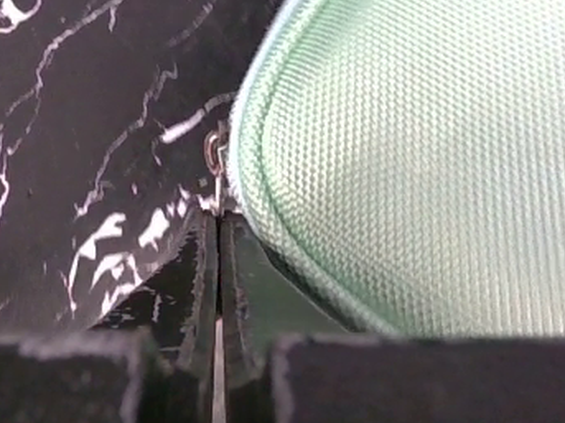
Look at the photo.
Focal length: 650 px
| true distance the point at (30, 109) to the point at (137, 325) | 21 centimetres. |
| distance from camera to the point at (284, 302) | 9 centimetres. |
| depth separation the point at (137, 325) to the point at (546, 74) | 5 centimetres. |
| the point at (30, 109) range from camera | 26 centimetres. |
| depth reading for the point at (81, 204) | 25 centimetres. |
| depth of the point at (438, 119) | 13 centimetres. |
